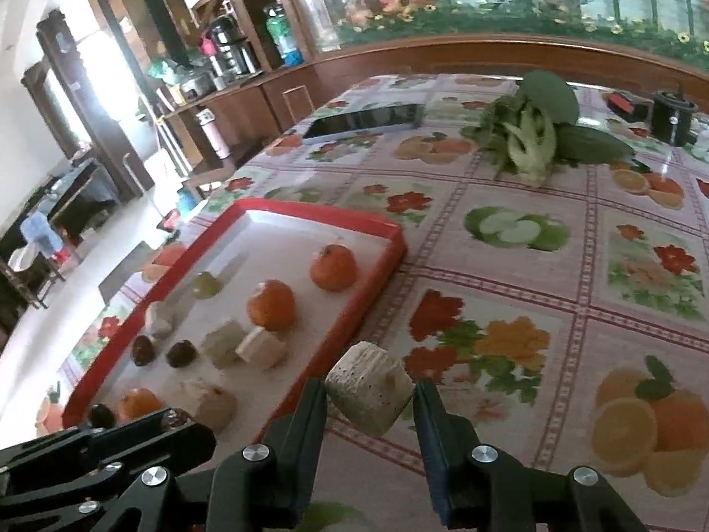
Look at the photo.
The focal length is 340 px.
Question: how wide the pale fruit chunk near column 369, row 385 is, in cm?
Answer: 2.8

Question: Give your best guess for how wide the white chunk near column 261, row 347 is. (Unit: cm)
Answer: 2.6

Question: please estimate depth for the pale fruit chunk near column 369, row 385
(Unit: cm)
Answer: 10.7

